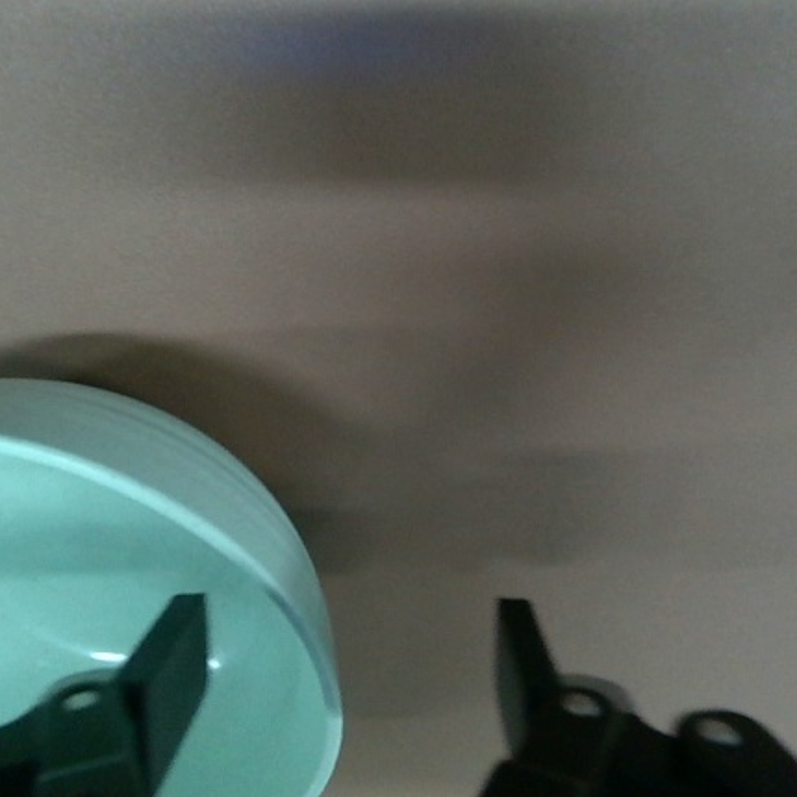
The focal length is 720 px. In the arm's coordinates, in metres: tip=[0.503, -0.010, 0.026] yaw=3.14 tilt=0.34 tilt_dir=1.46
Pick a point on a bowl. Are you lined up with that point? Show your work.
Bowl: pixel (10, 590)
Spot straight below the gripper: (356, 631)
Error right in the image: about -0.094 m
Error up in the image: about -0.009 m, after correcting for the viewing angle (in raw pixels, the point is above the landing spot)
Image right, in the arm's axes = (cos(yaw), sin(yaw)) = (cos(3.14), sin(3.14)) = (-1.000, 0.002)
Image up, in the arm's axes = (-sin(yaw), cos(yaw)) = (-0.002, -1.000)
Move = error right * image right + error up * image up = -0.094 * (-1.000, 0.002) + (-0.009) * (-0.002, -1.000) = (0.094, 0.009) m
Goal = tip + move = (0.503, -0.010) + (0.094, 0.009) = (0.597, -0.001) m
Distance to move = sqrt(0.094^2 + 0.009^2) = 0.094 m
Lined up (within 0.02 m)? 0.094 >= 0.02, so no
